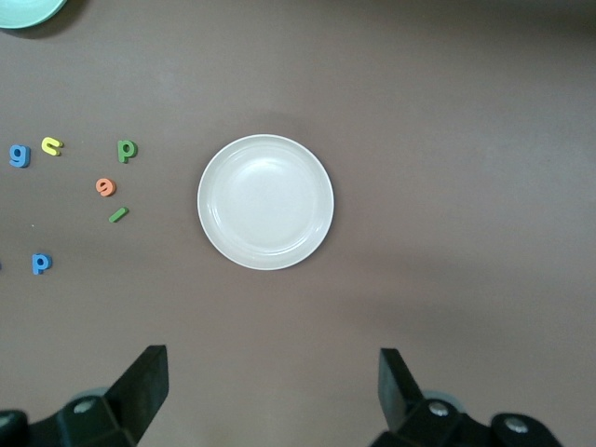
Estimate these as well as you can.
**Question:** the depth at the point at (438, 33) (mm)? Return JSON.
**Answer:** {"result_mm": 502}

**Question:** Tell me the distance between the camera and the point at (341, 325). In mm, please. Return JSON.
**Answer:** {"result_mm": 580}

**Question:** Estimate the distance between the camera and the point at (487, 231). In mm, please. Return JSON.
**Answer:** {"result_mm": 550}

**Question:** Does the gap between the lens and the point at (545, 281) exceed 200 mm? Return JSON.
**Answer:** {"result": true}

**Question:** Let me know whether the point at (461, 88) is farther from the camera than 400 mm. Return JSON.
**Answer:** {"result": true}

**Question:** Estimate depth: the point at (534, 49). In mm, please. Return JSON.
**Answer:** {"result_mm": 504}

